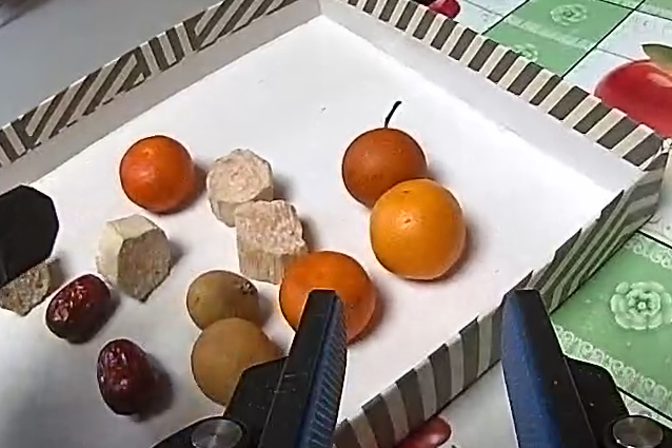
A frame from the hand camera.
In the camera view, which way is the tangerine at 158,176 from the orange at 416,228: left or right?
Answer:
left
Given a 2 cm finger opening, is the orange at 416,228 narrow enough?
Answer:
no
